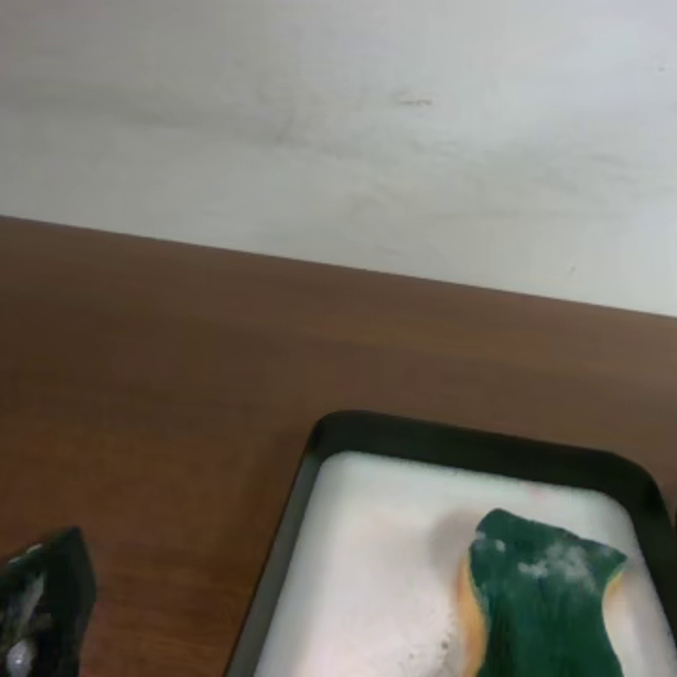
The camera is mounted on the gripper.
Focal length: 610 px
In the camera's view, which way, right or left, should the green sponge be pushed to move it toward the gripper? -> left
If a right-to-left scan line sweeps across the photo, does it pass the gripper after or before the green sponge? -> after
